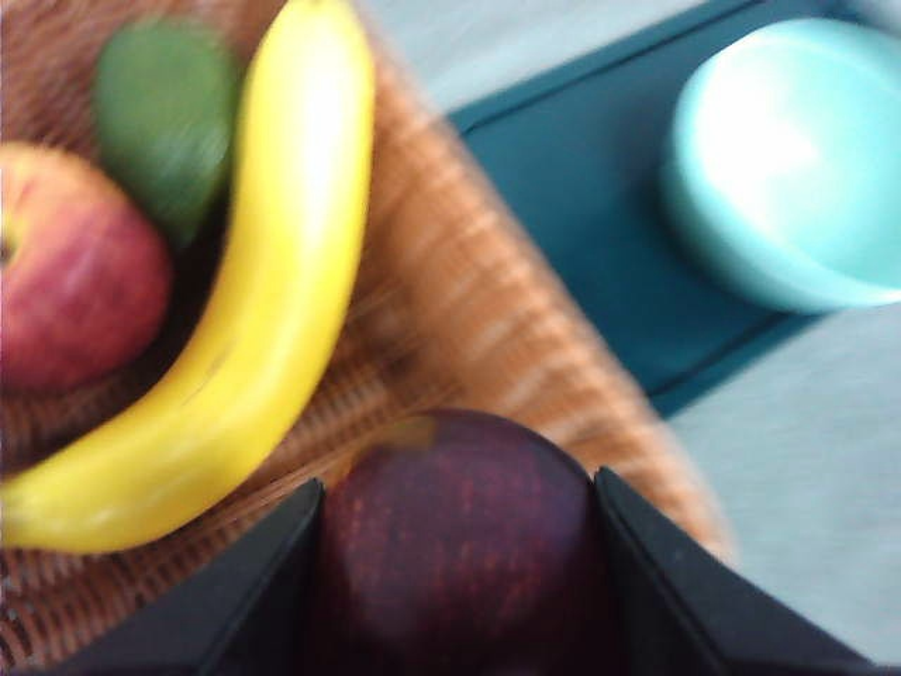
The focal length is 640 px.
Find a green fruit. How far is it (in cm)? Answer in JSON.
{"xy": [166, 121], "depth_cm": 21.0}
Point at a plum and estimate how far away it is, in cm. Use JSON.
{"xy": [456, 548], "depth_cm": 8.9}
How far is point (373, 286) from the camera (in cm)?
25.9
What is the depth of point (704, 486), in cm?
25.6
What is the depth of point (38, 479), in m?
0.168
